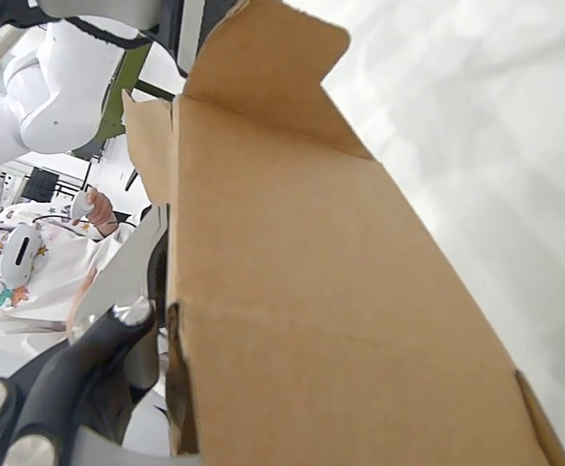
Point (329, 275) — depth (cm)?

8.7 cm

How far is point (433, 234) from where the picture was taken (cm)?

27.1 cm

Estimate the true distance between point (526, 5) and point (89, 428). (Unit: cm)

31.2 cm

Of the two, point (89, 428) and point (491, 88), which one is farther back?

point (491, 88)

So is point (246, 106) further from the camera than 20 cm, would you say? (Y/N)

N

